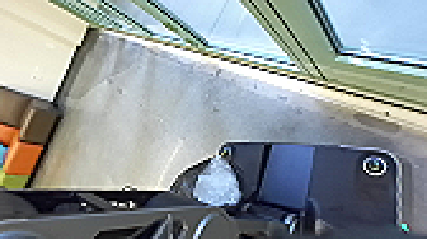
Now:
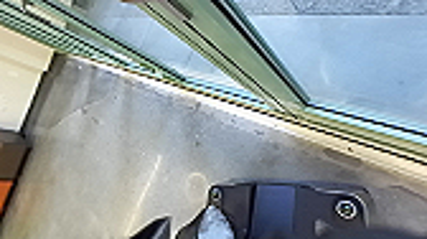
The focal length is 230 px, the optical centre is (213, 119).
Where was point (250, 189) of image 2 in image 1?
[264, 148]
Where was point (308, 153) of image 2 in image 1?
[335, 118]
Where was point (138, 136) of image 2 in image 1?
[157, 103]
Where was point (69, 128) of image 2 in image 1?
[96, 98]
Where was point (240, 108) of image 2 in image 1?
[264, 72]
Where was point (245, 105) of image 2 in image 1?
[270, 69]
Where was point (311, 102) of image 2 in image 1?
[344, 50]
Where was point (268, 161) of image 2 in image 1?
[288, 128]
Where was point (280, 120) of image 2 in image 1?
[308, 84]
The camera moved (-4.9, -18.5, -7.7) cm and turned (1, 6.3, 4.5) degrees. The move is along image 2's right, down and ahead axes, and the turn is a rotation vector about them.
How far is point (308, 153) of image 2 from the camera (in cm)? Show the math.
Same point in image 1: (335, 118)
Lens distortion: small
Without the rotation = (335, 118) rotated by (-1, -6.3, -4.5) degrees = (304, 114)
Disparity in y = 114 − 153 = -39 px
Pixels from centre = 114 − 119 = -5 px
Depth = (focal length × move down − pixels from centre × move ahead) ÷ disparity = (230 × (-18.5) − (-5) × (-7.7)) ÷ (-39) = (-4255 − 38.5) ÷ (-39) = -4293.5 ÷ (-39) = 110.1 cm
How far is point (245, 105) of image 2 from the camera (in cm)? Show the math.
Same point in image 1: (270, 69)
Lens distortion: small
Without the rotation = (270, 69) rotated by (-1, -6.3, -4.5) degrees = (240, 71)
Disparity in y = 71 − 105 = -34 px
Pixels from centre = 71 − 119 = -48 px
Depth = (focal length × move down − pixels from centre × move ahead) ÷ disparity = (230 × (-18.5) − (-48) × (-7.7)) ÷ (-34) = (-4255 − 369.6) ÷ (-34) = -4624.6 ÷ (-34) = 136.0 cm
